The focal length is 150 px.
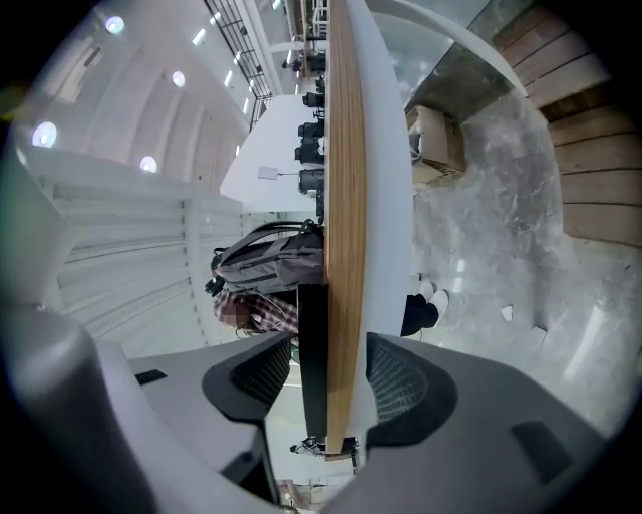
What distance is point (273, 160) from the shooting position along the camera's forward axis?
3.449m

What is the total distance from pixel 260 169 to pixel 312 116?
2520mm

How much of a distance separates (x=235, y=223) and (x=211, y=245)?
1.078 m

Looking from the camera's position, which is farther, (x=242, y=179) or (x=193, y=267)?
(x=242, y=179)

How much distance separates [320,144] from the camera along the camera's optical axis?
2.871 metres

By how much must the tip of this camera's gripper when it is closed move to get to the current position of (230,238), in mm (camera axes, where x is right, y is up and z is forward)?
(-2246, 536, 3149)

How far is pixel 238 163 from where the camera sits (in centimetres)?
352.8

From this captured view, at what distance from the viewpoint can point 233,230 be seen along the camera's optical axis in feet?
11.035

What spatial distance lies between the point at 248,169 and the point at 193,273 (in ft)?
9.948

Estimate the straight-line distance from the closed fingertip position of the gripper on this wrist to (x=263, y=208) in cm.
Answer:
389.2

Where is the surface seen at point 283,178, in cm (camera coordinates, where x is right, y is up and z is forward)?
(-103.2, 199.7, 343.8)

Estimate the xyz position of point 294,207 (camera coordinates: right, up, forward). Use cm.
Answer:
(-73.2, 123.1, 349.1)

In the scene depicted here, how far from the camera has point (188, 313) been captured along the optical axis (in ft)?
6.212

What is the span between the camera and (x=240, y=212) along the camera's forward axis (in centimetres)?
345.2

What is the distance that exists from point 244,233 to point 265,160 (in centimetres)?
205.9

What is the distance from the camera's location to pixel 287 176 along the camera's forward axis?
343.6 cm

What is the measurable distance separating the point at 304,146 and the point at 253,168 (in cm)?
149.6

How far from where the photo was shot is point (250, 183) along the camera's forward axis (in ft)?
11.357

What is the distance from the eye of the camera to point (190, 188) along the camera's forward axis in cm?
168.9

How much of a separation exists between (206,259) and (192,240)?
1.999ft

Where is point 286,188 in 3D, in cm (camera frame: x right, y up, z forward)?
(-94.1, 171.8, 344.7)
